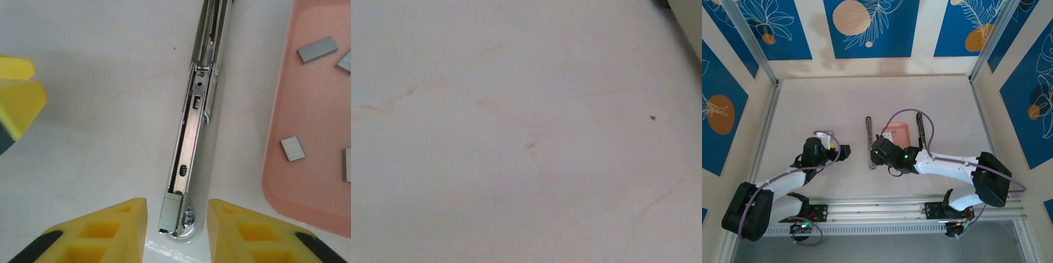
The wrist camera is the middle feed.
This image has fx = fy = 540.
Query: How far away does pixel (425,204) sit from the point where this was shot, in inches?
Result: About 6.3 in.
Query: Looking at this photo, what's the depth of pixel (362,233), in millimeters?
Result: About 150 mm.
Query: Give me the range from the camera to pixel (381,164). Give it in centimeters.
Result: About 16.0 cm.
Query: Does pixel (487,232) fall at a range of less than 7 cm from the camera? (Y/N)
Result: N.
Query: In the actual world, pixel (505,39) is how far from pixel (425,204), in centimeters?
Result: About 7.0 cm.
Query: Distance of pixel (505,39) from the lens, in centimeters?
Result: About 19.8 cm.
